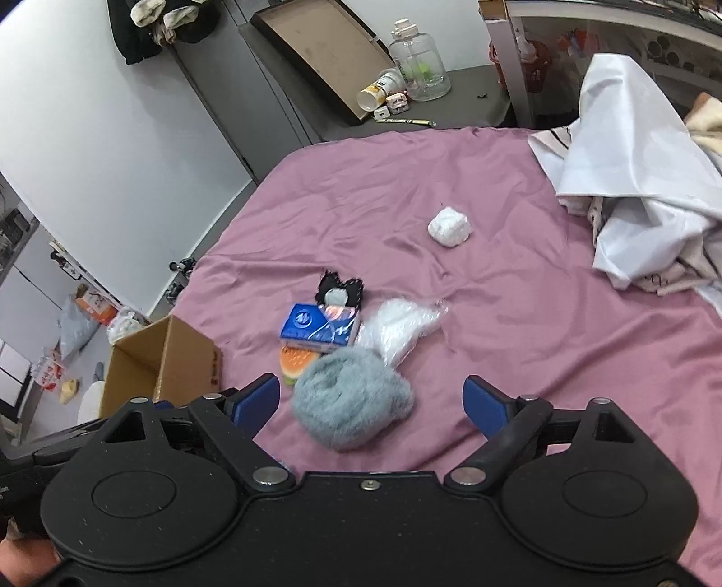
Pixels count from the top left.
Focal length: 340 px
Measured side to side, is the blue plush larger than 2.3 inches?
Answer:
yes
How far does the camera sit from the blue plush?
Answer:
about 9.6 inches
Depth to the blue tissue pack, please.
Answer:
about 13.0 inches
